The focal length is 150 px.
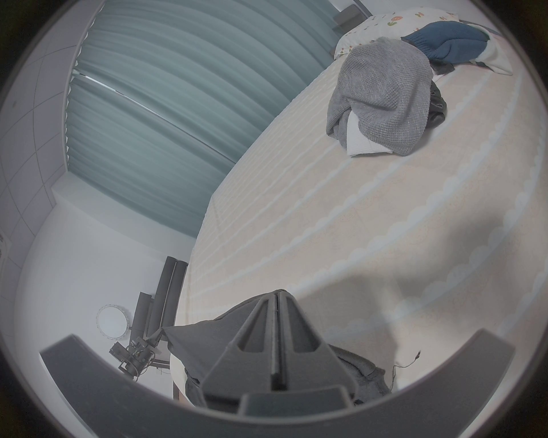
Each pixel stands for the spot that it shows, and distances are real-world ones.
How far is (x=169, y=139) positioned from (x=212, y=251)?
4.390 ft

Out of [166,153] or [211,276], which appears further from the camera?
[166,153]

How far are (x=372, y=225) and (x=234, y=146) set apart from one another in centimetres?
143.6

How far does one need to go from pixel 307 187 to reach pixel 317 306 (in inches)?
8.80

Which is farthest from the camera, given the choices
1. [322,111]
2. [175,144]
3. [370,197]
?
[175,144]

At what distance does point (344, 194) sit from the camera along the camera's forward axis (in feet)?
0.728

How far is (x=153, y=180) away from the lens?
148.9 cm

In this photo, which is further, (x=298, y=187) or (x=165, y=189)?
(x=165, y=189)

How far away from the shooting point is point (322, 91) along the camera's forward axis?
49.9 cm

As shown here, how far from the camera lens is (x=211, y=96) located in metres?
0.964

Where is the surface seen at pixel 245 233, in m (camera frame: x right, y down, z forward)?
(-0.085, 0.043, 0.439)

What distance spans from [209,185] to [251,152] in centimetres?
93.4

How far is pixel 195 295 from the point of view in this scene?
1.901ft

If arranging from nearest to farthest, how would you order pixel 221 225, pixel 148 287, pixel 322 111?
1. pixel 322 111
2. pixel 221 225
3. pixel 148 287

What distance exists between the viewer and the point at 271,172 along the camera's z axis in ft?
1.623

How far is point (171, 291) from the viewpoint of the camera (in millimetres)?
1689

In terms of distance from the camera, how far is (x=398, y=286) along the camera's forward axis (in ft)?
0.380

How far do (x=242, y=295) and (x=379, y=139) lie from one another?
15.18 inches

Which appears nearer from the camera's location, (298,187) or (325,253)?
(325,253)

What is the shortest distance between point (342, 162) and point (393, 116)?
0.419 feet

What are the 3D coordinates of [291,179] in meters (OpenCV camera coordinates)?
(0.046, -0.101, 0.368)

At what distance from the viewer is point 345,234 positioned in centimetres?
19.4

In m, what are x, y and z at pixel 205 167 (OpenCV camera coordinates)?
(-0.739, -0.554, 1.464)
